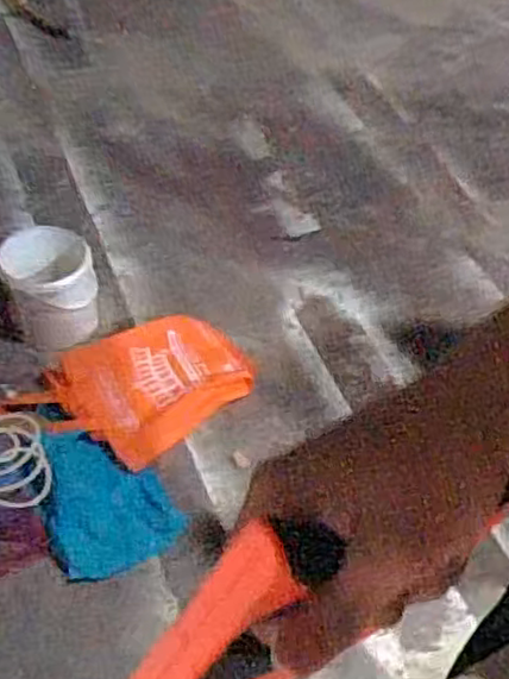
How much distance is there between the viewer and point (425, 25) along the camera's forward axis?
247.8 cm

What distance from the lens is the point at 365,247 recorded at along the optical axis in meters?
1.909

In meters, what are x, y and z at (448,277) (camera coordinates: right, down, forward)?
(0.469, -0.149, 1.859)

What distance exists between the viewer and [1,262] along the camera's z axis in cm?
157.1

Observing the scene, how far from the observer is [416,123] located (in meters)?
2.209

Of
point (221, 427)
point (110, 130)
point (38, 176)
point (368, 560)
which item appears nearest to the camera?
point (368, 560)

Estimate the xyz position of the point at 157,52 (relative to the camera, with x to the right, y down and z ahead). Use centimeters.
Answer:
(-25.7, -77.0, 218.9)

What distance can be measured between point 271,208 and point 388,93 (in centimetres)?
79.3

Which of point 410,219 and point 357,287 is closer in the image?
point 357,287

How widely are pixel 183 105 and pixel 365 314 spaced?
2.907 feet

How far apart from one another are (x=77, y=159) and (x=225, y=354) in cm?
71.0

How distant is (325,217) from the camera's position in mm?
1943

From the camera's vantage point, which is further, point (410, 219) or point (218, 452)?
point (410, 219)

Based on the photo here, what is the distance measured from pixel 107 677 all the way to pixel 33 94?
154.6cm

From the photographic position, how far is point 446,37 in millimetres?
2556

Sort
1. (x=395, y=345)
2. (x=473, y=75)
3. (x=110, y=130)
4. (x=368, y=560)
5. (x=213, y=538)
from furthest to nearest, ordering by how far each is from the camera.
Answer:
(x=473, y=75)
(x=110, y=130)
(x=395, y=345)
(x=213, y=538)
(x=368, y=560)

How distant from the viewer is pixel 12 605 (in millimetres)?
1287

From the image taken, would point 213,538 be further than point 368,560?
Yes

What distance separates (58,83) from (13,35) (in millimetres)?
162

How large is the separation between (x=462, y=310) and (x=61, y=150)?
1.077 metres

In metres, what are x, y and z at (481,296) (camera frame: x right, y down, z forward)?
(0.553, -0.104, 1.874)

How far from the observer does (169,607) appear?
1.312 m

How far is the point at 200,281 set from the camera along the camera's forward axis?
1812 mm
